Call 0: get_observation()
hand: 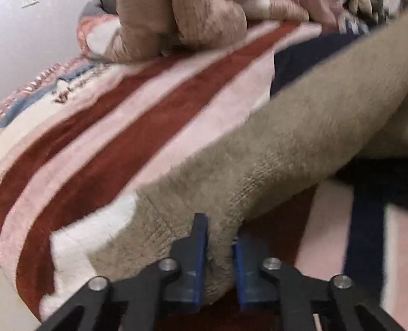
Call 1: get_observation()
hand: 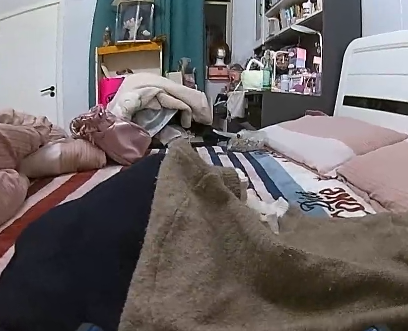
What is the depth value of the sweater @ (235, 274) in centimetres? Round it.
24
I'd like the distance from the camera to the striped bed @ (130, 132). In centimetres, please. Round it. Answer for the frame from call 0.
26
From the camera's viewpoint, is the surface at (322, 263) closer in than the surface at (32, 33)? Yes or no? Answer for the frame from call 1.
yes
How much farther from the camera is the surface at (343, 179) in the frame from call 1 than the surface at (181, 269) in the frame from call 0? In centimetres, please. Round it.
75
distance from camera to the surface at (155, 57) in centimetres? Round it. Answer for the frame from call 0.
47
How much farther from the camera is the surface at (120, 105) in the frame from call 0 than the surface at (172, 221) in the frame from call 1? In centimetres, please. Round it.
6
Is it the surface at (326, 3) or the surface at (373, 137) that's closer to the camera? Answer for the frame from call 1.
surface at (373, 137)
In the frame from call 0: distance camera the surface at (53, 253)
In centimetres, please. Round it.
15
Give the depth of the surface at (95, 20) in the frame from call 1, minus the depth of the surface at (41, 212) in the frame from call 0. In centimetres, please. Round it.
252
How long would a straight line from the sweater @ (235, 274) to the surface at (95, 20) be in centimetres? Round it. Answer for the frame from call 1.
315
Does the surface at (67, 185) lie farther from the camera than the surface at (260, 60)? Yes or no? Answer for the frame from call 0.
no
